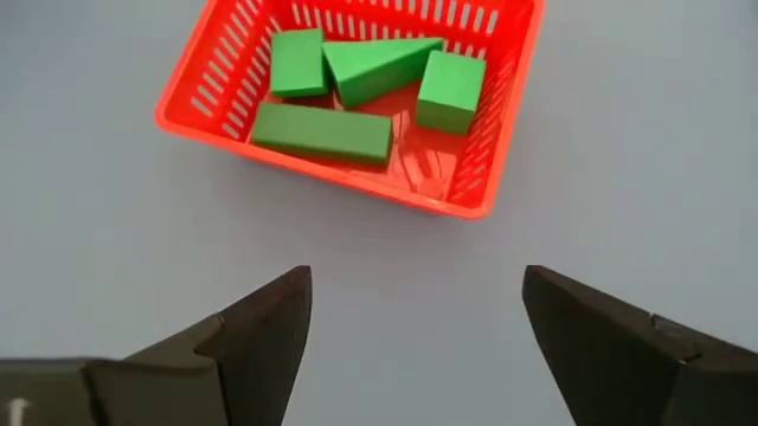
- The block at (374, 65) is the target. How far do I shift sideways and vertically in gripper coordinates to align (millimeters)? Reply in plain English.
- The in-plane displacement from the gripper axis to the block at (374, 65) amounts to 13 mm to the left and 59 mm up.
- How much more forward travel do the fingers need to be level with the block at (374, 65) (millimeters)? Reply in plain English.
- In the gripper's forward direction, the gap from the tips to the block at (374, 65) measures 113 mm.
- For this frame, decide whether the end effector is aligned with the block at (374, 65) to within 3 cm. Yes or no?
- No
